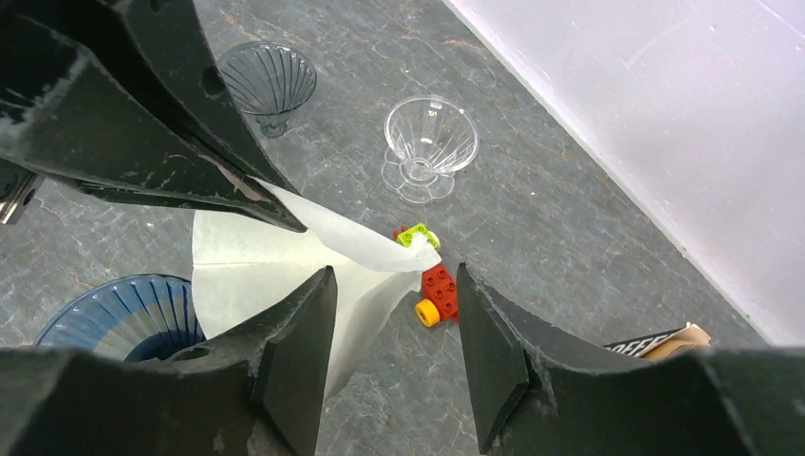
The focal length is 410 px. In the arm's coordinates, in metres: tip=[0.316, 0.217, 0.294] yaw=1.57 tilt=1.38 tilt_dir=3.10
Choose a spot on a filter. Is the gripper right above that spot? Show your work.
Filter: pixel (114, 313)
Where the gripper would land: (396, 275)
Offset right in the image ≈ -0.138 m
Offset up in the image ≈ 0.008 m (as if seen from straight overhead; perspective puts the point's pixel below the landing spot)
Image right, in the arm's axes = (cos(yaw), sin(yaw)) = (cos(1.57), sin(1.57)) = (0.001, 1.000)
Image up, in the arm's axes = (-sin(yaw), cos(yaw)) = (-1.000, 0.001)
Move = offset right × image right + offset up × image up = -0.138 × (0.001, 1.000) + 0.008 × (-1.000, 0.001) = (-0.008, -0.138) m
New position = tip + move = (0.316, 0.217) + (-0.008, -0.138) = (0.308, 0.079) m
Distance to move = √((-0.008)² + (-0.138)²) = 0.138 m
Lined up (within 0.02 m)? 0.138 ≥ 0.02, so no
